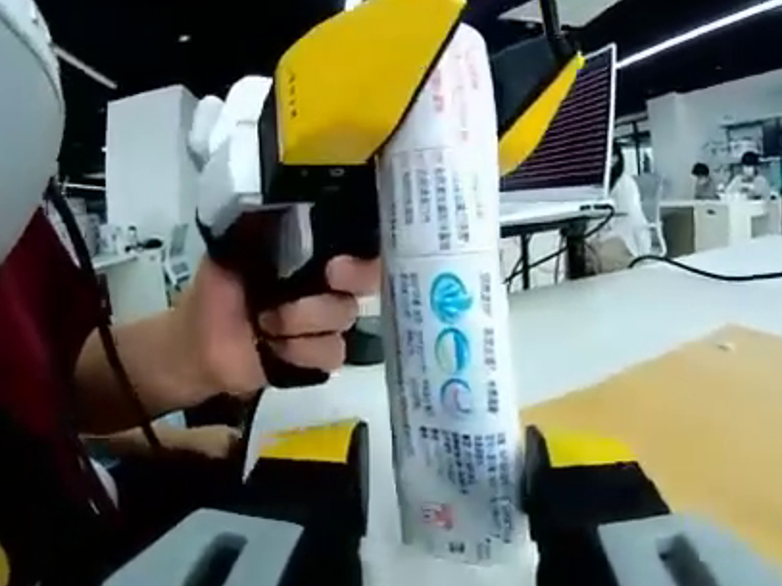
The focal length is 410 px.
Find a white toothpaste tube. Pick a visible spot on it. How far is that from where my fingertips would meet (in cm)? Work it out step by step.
Where the fingertips would meet: pixel (472, 420), depth ~ 12.8 cm
White toothpaste tube: pixel (458, 452), depth ~ 9.0 cm
Ahead = object depth - fingertip depth = 9.0 - 12.8 = -3.8 cm
Right of the fingertips ~ -0.7 cm
Down from the fingertips ~ -0.8 cm
Distance = sqrt(ahead**2 + right**2 + down**2) = sqrt((-3.8)**2 + (-0.7)**2 + (-0.8)**2) = 3.9 cm
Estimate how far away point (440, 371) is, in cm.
9.1
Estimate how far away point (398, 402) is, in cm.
9.6
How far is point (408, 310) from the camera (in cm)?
9.3
